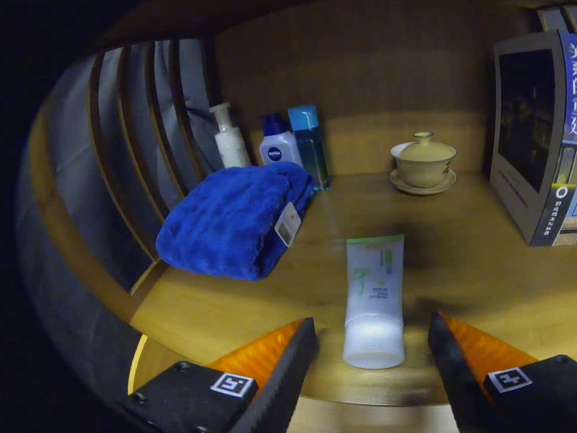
Q1. How much deeper does the surface at (254, 180) sit in the image than the surface at (173, 319) (centimetres)? Tell me briefly.
A1. by 9.1 centimetres

Q2. Between the surface at (411, 279) and the surface at (365, 225), how much farther out is the latter (centimetres)? Tell me briefly.
A2. Approximately 9.0 centimetres.

Q3. Say the depth of the wooden countertop located at (486, 276). Report lengths in centimetres. Tell me briefly.
A3. Maybe 15.2 centimetres.

Q4. depth of the surface at (408, 83)
Report lengths in centimetres. Answer in a sentence.
A4. The camera is 27.5 centimetres from the surface at (408, 83).

Q5. Please tell me the depth of the surface at (294, 292) as seen from the camera. Report lengths in centimetres. Tell me briefly.
A5. 21.8 centimetres or so.

Q6. What's the depth to the surface at (283, 261) (centimetres)? Answer in a sentence.
A6. It's roughly 26.1 centimetres from the lens.

Q7. If you stretched a string from the surface at (408, 83) straight to the wooden countertop located at (486, 276), how long would it be (centimetres)? Tell me briefly.
A7. Around 30.8 centimetres.

Q8. Report the point-to-point distance between the surface at (173, 319) and the surface at (294, 292). Report lengths in centimetres. Tell me briefly.
A8. ~14.6 centimetres

